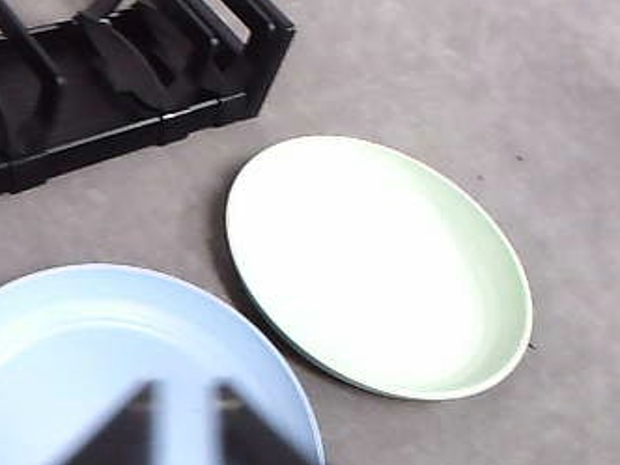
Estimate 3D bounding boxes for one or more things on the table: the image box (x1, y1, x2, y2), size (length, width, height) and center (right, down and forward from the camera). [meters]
- light green plate: [226, 136, 532, 400]; [0.188, 0.185, 0.017]; [0.042, 0.018, 0.549] m

